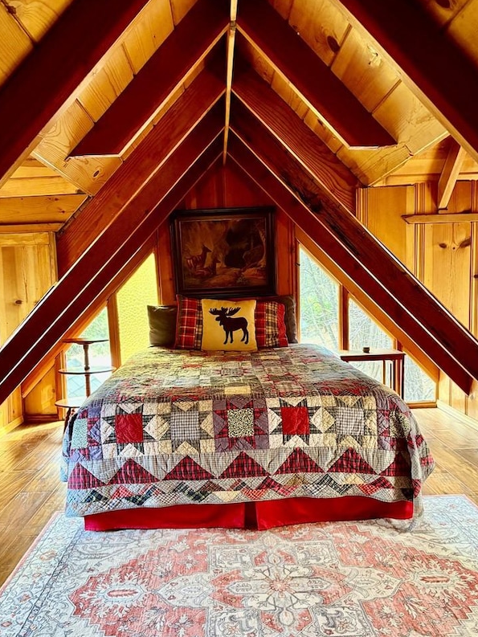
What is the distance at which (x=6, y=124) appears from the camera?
3.71ft

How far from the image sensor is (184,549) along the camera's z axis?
7.17 feet

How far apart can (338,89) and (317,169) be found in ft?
2.08

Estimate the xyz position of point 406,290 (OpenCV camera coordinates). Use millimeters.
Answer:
(912, -153, 2730)

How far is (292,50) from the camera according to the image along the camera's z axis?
6.15ft

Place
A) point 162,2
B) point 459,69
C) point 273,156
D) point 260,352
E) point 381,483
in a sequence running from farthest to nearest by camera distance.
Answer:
1. point 260,352
2. point 273,156
3. point 381,483
4. point 162,2
5. point 459,69

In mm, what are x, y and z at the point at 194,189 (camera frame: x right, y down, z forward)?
(-399, -1138, 4423)

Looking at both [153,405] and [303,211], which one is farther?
[303,211]

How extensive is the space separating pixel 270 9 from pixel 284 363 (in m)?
1.87

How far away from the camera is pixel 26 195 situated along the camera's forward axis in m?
3.83

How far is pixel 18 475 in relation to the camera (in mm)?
3068

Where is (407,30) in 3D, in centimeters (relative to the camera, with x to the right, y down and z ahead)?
(40, -67, 118)

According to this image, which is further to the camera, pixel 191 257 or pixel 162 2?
pixel 191 257

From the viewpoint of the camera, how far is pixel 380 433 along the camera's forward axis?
2.34 metres

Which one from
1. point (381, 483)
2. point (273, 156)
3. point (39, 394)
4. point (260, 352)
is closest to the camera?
point (381, 483)

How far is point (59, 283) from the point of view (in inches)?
101

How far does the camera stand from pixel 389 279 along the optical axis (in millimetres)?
2718

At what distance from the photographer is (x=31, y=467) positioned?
3.19 metres

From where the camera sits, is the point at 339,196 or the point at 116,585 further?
the point at 339,196

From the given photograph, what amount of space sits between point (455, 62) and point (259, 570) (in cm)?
186

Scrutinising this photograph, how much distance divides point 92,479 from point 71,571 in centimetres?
40

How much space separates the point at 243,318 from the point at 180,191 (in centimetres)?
122

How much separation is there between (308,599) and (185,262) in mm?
3129
